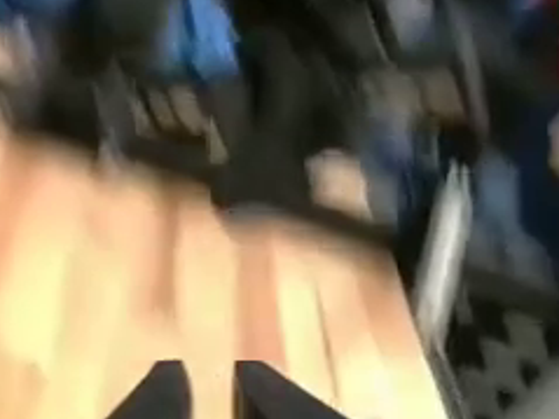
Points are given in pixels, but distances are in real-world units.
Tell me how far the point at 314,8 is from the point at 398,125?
6.9 cm

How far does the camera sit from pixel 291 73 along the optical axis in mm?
382

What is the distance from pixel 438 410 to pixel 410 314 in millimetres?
139

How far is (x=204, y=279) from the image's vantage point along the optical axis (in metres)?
0.649

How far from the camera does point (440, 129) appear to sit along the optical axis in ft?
1.274

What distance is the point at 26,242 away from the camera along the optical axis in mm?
570

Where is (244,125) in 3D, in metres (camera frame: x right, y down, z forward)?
(-0.020, -0.042, 0.389)

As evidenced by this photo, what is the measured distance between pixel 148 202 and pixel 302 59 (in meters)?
0.368

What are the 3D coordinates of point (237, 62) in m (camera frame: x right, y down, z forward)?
(-0.024, -0.075, 0.398)

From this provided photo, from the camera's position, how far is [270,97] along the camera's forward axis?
38.4 cm

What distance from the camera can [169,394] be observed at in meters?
0.092

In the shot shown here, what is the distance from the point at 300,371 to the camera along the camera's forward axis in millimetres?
601

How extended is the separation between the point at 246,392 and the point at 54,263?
0.503 meters

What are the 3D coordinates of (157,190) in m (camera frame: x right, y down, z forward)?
(-0.122, -0.018, 0.745)

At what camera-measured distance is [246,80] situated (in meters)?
0.392

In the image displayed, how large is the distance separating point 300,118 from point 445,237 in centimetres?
45.0

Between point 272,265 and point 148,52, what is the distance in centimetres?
22.7

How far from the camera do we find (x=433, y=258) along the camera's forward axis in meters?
0.790
